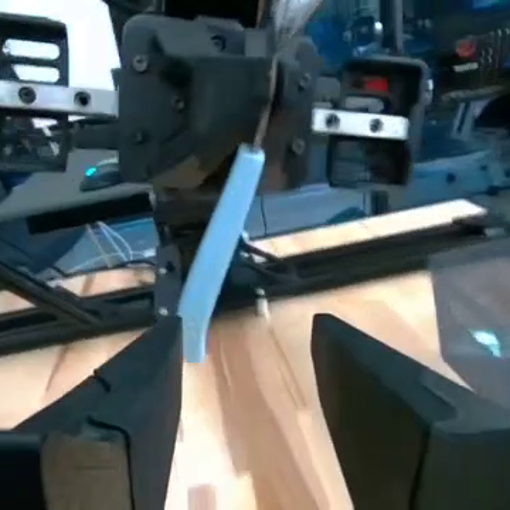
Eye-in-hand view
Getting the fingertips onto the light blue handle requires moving 0.2 inches left, 0.5 inches up and 1.6 inches forward.
